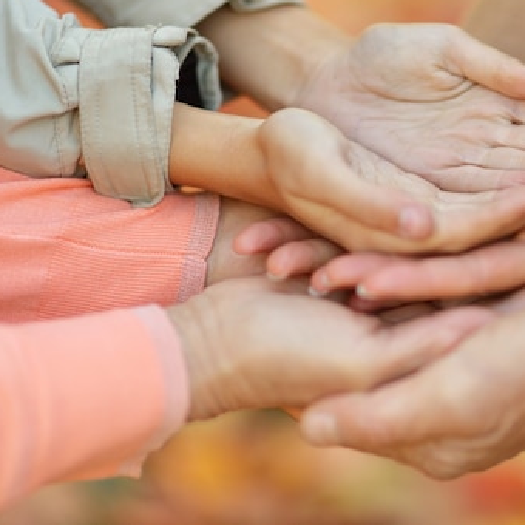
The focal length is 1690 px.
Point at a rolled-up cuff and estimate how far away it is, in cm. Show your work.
Location: (132, 102)
Edges: (122, 198), (139, 28)
Span in the image = √((139 − 122)² + (198 − 28)²) = 171 px
Physical span ≈ 6.7 cm
Depth = focal length × physical span ÷ span in the image = 1690 × 6.7 ÷ 171 = 66.2 cm
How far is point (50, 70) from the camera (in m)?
0.654
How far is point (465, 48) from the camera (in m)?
0.690
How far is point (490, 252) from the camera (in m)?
0.612
